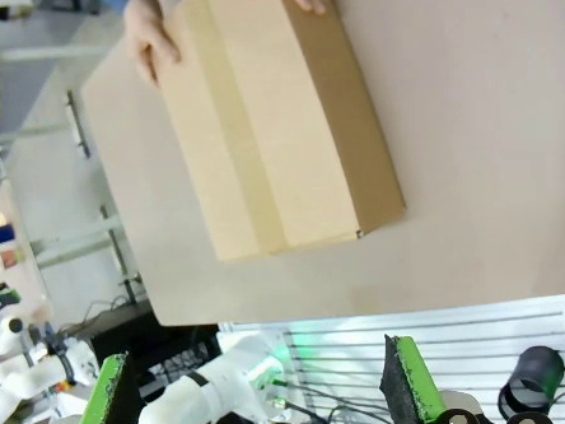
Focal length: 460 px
- Give the depth of the spot at (182, 138) relative to the camera.
A. 53.4 inches
B. 24.9 inches
- B. 24.9 inches
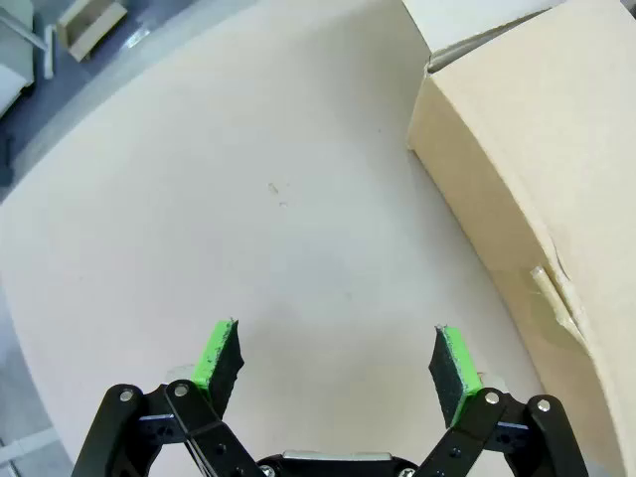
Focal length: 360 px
- Give the depth of the spot at (148, 136) relative to the camera.
A. 3.0 inches
B. 5.7 inches
C. 10.6 inches
- C. 10.6 inches
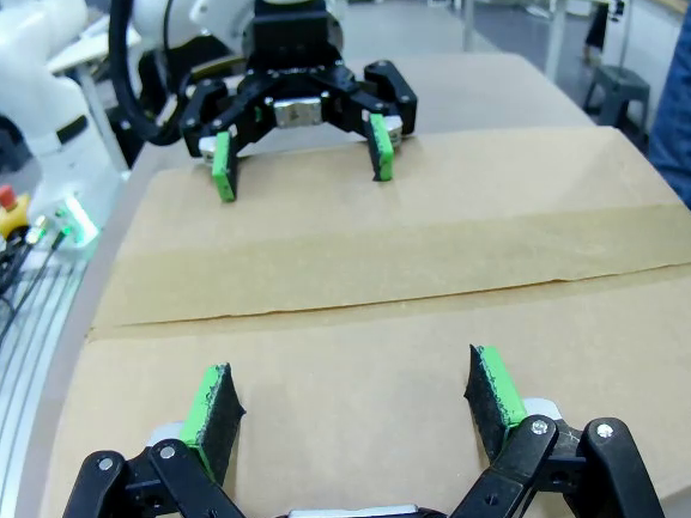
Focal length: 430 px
- Give the depth of the box near (488, 209) relative to the camera.
A. 2.8 inches
B. 15.4 inches
C. 8.7 inches
D. 4.9 inches
- C. 8.7 inches
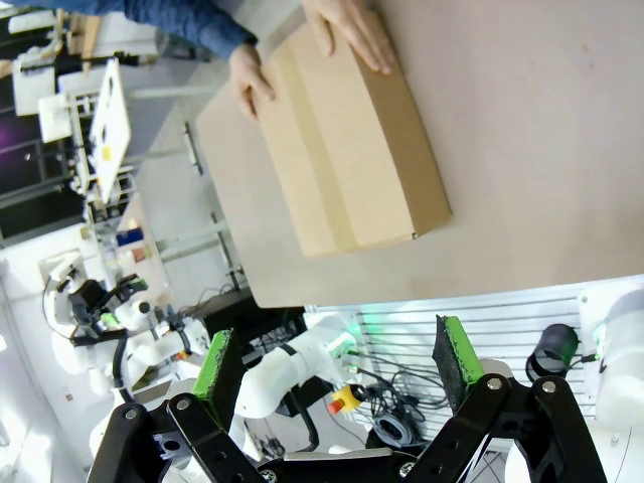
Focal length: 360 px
- Give the depth of the spot at (196, 153) relative to the camera.
A. 191.6 inches
B. 105.3 inches
- B. 105.3 inches
